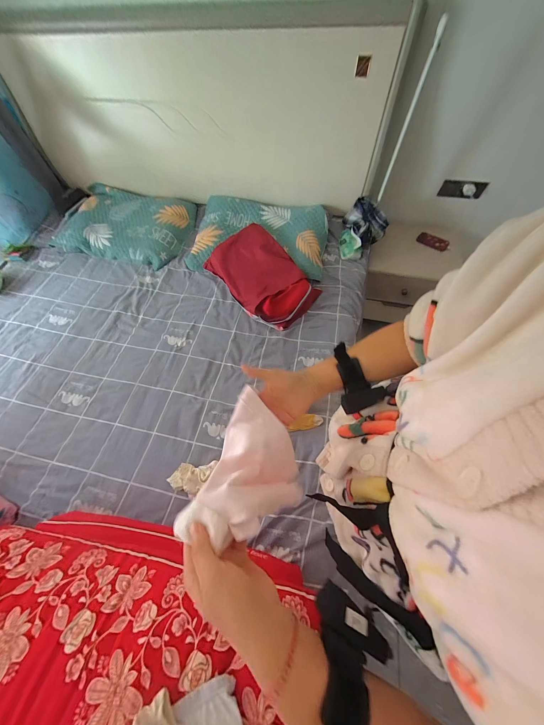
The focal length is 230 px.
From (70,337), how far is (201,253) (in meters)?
0.70

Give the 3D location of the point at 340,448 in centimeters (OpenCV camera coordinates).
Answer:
(13.2, 16.6, 44.3)

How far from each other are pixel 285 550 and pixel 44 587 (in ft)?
1.66

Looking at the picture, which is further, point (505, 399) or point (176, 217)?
point (176, 217)

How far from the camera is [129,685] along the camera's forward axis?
0.31 meters

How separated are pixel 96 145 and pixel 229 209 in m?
0.86

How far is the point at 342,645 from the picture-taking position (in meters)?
0.21

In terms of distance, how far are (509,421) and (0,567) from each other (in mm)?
758

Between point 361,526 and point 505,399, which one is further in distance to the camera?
point 361,526

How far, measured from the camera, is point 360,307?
101.7 centimetres

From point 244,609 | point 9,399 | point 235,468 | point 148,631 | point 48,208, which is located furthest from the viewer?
point 48,208

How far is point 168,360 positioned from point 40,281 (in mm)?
880

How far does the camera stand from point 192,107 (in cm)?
95.7

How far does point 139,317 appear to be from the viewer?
103.1 centimetres

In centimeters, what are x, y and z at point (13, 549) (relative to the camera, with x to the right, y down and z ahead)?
(-48.8, 35.4, 43.3)

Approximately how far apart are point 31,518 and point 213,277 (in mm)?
1076

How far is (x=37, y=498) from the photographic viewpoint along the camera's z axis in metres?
0.72

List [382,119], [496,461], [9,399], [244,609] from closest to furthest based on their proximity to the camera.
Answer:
1. [496,461]
2. [244,609]
3. [9,399]
4. [382,119]

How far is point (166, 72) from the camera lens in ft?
2.87

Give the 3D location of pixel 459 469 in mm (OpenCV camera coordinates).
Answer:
(148, 85, 181)

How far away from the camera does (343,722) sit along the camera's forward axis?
0.591 feet

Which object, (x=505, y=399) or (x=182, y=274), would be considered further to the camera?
(x=182, y=274)

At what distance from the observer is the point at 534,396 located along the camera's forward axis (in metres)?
0.14
